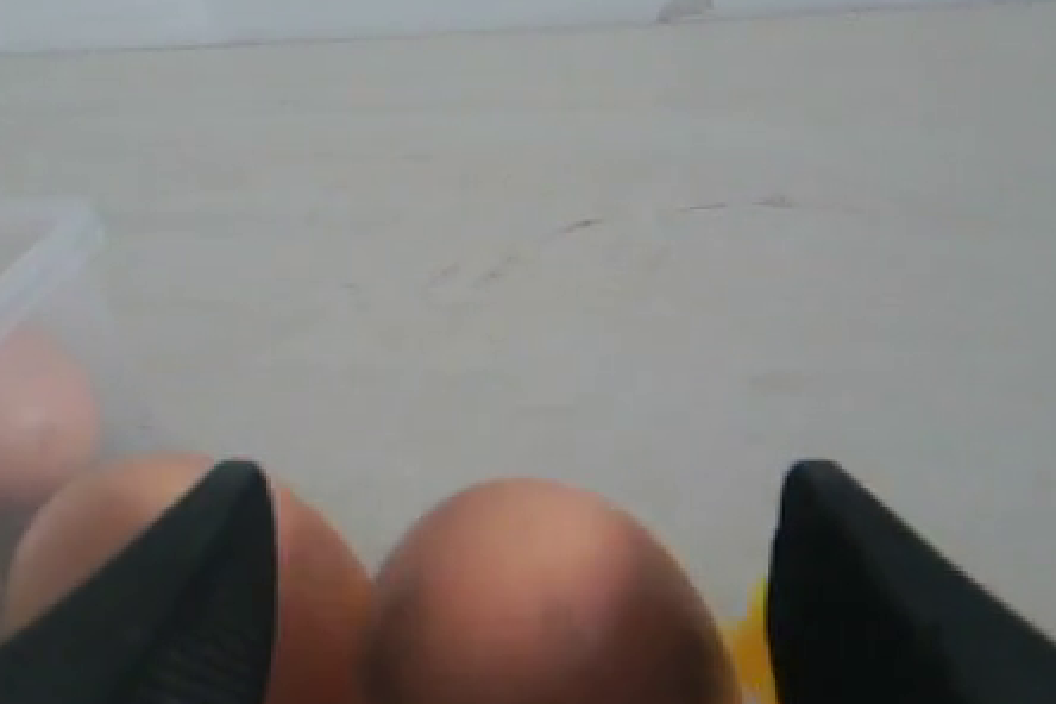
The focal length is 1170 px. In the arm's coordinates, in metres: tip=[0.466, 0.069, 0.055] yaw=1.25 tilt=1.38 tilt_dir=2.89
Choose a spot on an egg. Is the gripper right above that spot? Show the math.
Egg: pixel (538, 660)
Spot straight below the gripper: (528, 540)
Offset right in the image ≈ 0.001 m
Offset up in the image ≈ -0.016 m
Image right, in the arm's axes = (cos(yaw), sin(yaw)) = (cos(1.25), sin(1.25)) = (0.315, 0.949)
Image up, in the arm's axes = (-sin(yaw), cos(yaw)) = (-0.949, 0.315)
Move = offset right × image right + offset up × image up = 0.001 × (0.315, 0.949) + (-0.016) × (-0.949, 0.315) = (0.015, -0.004) m
Target = tip + move = (0.466, 0.069) + (0.015, -0.004) = (0.481, 0.065) m
Length of the move = √(0.015² + (-0.004)²) = 0.016 m
Lined up (within 0.02 m)? 0.016 < 0.02, so yes
